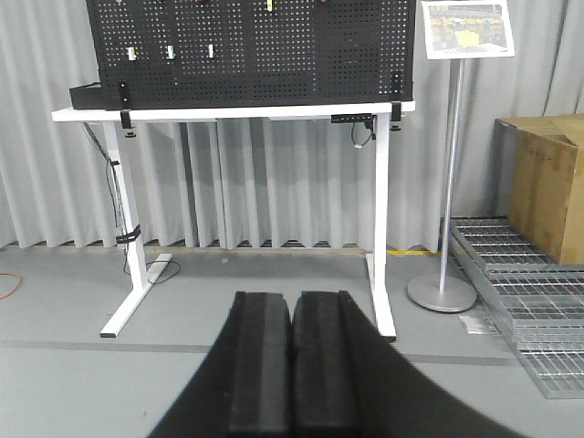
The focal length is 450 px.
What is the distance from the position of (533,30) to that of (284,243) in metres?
1.528

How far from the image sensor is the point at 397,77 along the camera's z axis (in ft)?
4.577

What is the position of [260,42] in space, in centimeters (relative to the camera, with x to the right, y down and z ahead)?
(-9.4, -49.8, 138.9)

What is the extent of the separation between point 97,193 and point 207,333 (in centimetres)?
108.0

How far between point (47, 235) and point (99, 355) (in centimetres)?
111.2

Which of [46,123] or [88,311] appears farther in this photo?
[46,123]

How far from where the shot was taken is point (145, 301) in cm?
194.7

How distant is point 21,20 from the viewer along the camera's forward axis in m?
2.083

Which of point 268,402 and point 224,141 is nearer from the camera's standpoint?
point 268,402

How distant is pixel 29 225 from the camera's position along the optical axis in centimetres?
248.3

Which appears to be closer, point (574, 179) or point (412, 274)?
point (574, 179)

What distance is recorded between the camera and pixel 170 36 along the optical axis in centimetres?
140.1

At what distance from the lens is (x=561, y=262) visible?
5.568ft

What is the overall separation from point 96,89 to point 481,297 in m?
1.637

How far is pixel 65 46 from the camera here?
82.66 inches

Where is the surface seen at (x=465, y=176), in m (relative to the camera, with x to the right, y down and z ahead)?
(0.887, -0.144, 2.304)

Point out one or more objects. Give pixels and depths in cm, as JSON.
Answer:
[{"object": "toggle switch", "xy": [171, 50], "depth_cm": 141.2}]

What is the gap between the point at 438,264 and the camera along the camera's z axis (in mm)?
2170
